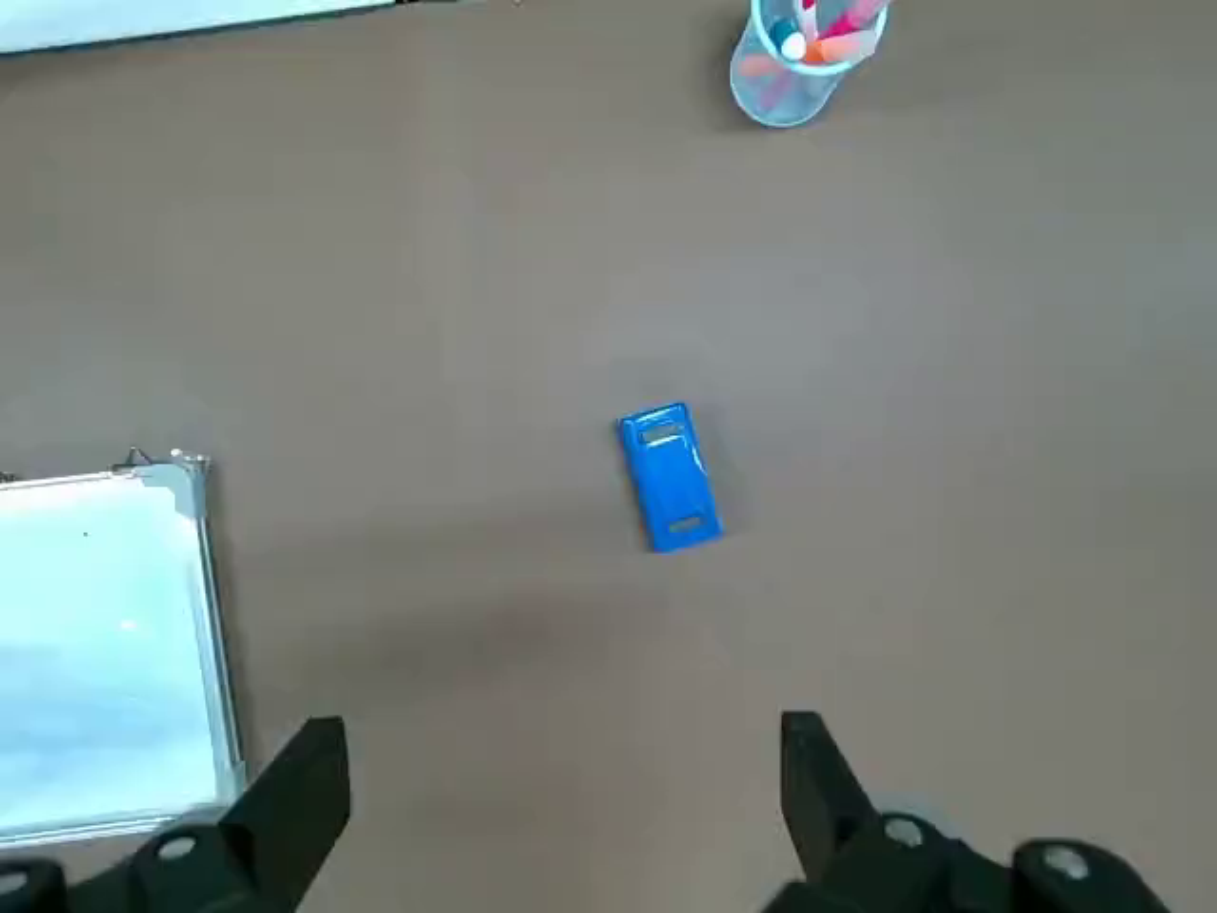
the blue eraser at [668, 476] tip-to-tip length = 4.2 inches
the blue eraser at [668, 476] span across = 2.3 inches
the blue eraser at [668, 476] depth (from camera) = 22.0 inches
